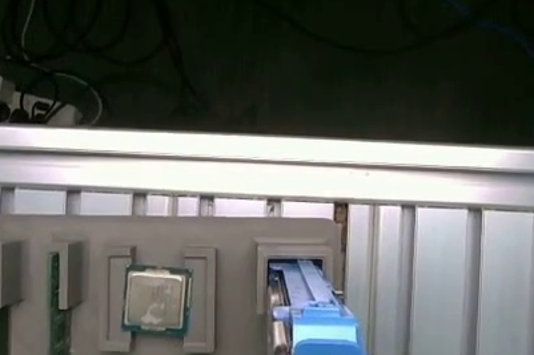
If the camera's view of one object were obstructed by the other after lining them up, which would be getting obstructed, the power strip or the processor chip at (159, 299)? the power strip
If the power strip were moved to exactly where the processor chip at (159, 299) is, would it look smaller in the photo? no
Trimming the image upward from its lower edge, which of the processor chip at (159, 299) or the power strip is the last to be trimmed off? the power strip
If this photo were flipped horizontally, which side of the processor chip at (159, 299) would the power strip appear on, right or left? right
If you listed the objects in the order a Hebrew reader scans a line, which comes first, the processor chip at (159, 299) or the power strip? the processor chip
